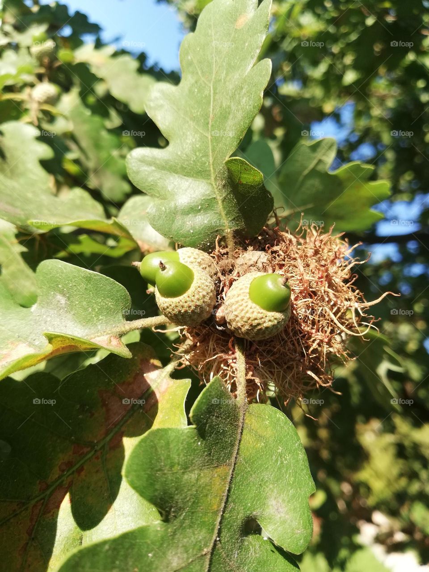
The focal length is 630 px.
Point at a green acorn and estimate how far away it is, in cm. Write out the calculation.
Location: (177, 257)
Endpoints: (140, 265), (212, 259)
Size in pixels = sqrt((212 - 140)^2 + (265 - 259)^2) = 72 px
True size ≈ 1.8 cm
Depth = focal length * true size / size in pixels = 630 * 1.8 / 72 = 15.8 cm
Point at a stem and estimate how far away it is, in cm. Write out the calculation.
Location: (241, 373)
Endpoints: (239, 339), (242, 406)
Size in pixels = sqrt((242 - 239)^2 + (406 - 339)^2) = 67 px
True size ≈ 1.6 cm
Depth = focal length * true size / size in pixels = 630 * 1.6 / 67 = 15.0 cm
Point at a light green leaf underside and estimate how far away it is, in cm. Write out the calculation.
Location: (328, 189)
Endpoints: (281, 168), (382, 215)
Size in pixels = sqrt((382 - 281)^2 + (215 - 168)^2) = 111 px
True size ≈ 3.5 cm
Depth = focal length * true size / size in pixels = 630 * 3.5 / 111 = 19.9 cm
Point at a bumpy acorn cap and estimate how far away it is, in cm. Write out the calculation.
Location: (251, 312)
Endpoints: (229, 288), (272, 335)
Size in pixels = sqrt((272 - 229)^2 + (335 - 288)^2) = 64 px
True size ≈ 1.5 cm
Depth = focal length * true size / size in pixels = 630 * 1.5 / 64 = 14.8 cm
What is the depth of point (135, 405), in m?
0.166
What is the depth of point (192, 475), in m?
0.140
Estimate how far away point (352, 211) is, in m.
0.202
